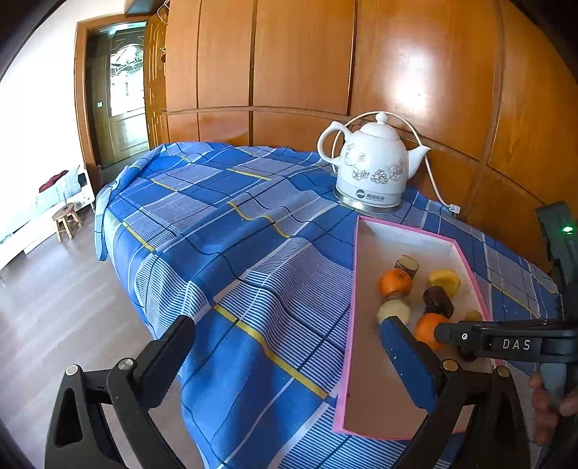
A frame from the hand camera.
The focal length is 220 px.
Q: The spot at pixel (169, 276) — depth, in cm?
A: Roughly 25.5cm.
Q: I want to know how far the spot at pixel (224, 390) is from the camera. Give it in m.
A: Depth: 0.160m.
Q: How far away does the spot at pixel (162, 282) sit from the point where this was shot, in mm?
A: 252mm.
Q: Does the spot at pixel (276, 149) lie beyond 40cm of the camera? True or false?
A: true
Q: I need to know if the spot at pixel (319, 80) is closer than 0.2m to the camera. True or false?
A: false
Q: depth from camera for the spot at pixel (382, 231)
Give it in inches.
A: Somewhere near 13.4in.
